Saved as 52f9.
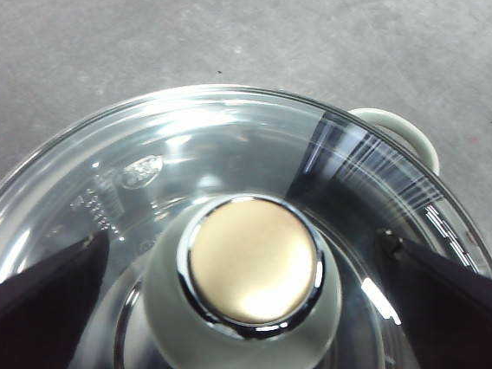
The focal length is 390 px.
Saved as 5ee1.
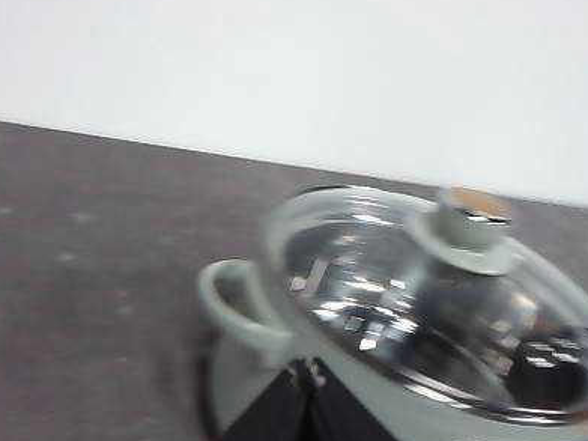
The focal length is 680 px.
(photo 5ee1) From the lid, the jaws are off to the left as seen in the photo.
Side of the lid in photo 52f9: left.
